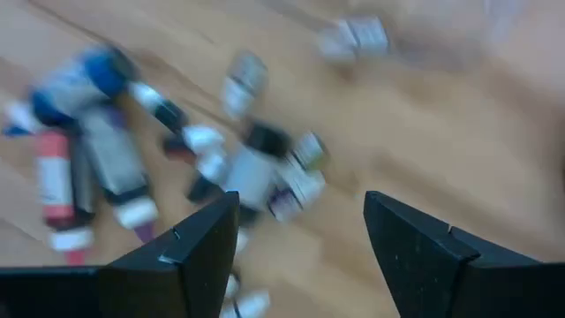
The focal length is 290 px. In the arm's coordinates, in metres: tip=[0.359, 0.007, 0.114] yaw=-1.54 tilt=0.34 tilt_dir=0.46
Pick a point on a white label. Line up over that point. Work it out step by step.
White label: at (54, 166)
Spot straight below the gripper: (316, 175)
Gap right in the picture ≈ -0.198 m
Gap up in the picture ≈ 0.006 m
Picture right, in the arm's axes = (cos(yaw), sin(yaw)) = (cos(-1.54), sin(-1.54)) = (0.031, -1.000)
Picture up, in the arm's axes = (-sin(yaw), cos(yaw)) = (1.000, 0.031)
Move = gap right * picture right + gap up * picture up = -0.198 * (0.031, -1.000) + 0.006 * (1.000, 0.031) = (0.000, 0.198) m
Goal = tip + move = (0.359, 0.007) + (0.000, 0.198) = (0.359, 0.205) m
Length of the move = sqrt(0.000^2 + 0.198^2) = 0.198 m
Lined up before the move (within 0.02 m)? 0.198 >= 0.02, so no
